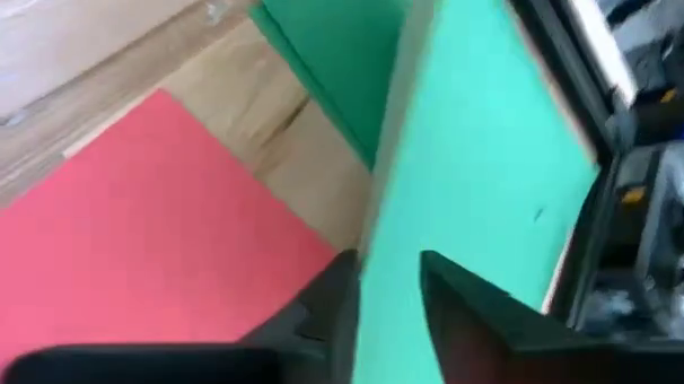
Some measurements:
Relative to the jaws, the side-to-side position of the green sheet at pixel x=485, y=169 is 8.8 centimetres right.
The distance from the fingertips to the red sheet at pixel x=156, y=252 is 10.3 centimetres.
